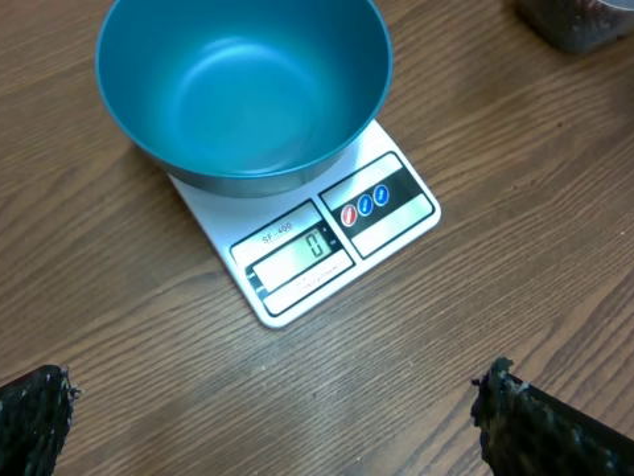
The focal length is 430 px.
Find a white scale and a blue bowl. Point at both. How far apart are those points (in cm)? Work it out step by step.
White scale: pixel (303, 238), depth ≈ 29.3 cm
Blue bowl: pixel (245, 81), depth ≈ 30.8 cm
Gap across the image ≈ 12.0 cm
Depth gap = 30.8 - 29.3 = 1.5 cm
Distance = √(gap across the image² + depth gap²) = √(12.0² + 1.5²) = 12.1 cm
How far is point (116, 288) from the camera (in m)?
0.298
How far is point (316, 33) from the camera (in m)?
0.300
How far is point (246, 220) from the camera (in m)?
0.294
